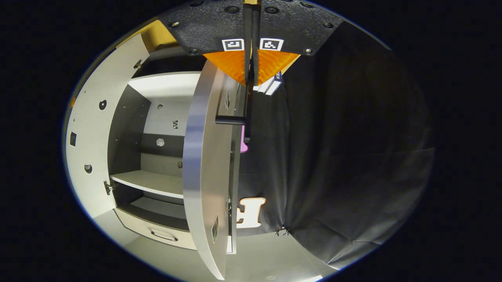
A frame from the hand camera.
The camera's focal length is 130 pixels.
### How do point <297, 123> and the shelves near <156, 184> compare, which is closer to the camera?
the shelves near <156, 184>

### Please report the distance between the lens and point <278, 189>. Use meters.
about 0.760m

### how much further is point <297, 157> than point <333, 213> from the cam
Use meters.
about 0.361m

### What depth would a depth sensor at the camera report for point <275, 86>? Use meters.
about 0.525m

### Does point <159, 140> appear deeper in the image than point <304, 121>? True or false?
false

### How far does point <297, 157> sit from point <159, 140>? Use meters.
about 0.780m

